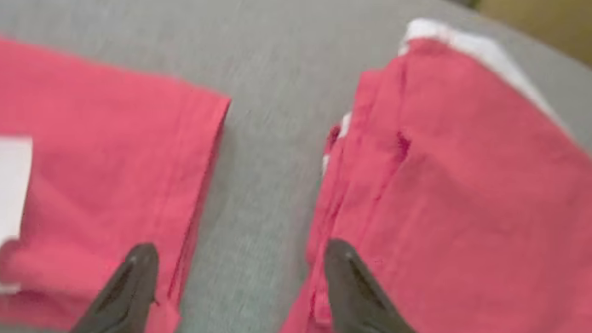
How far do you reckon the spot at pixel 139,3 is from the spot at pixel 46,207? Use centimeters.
That's roughly 13.4 centimeters.
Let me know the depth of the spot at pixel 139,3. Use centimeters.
Around 22.5 centimeters.
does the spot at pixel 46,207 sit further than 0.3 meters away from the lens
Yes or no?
no
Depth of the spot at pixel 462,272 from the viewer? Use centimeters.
Close to 16.2 centimeters.
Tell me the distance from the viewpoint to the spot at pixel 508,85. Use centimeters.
Roughly 20.2 centimeters.
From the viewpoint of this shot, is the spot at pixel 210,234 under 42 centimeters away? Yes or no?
yes
